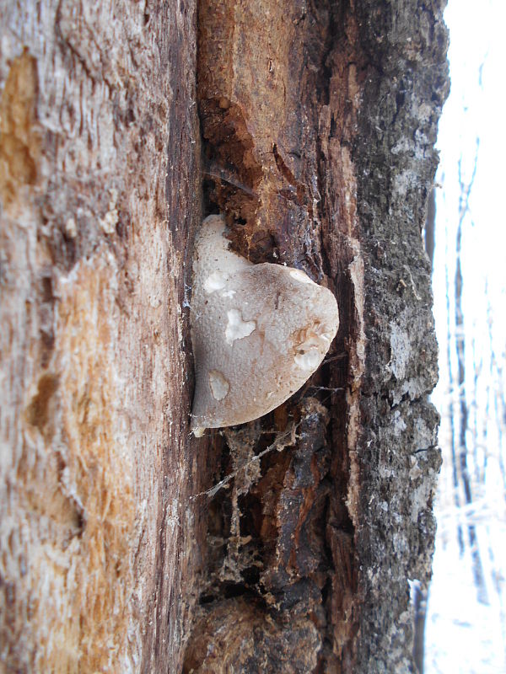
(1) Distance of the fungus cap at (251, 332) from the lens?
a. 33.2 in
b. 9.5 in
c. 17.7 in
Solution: b. 9.5 in
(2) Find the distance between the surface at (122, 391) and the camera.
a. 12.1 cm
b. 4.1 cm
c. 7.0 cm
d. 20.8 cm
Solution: d. 20.8 cm
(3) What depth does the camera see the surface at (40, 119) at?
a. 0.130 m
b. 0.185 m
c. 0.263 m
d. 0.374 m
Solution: b. 0.185 m
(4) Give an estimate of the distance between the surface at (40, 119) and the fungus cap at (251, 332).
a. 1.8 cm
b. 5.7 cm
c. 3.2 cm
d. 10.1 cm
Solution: d. 10.1 cm
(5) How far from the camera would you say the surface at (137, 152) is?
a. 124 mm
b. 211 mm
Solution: b. 211 mm
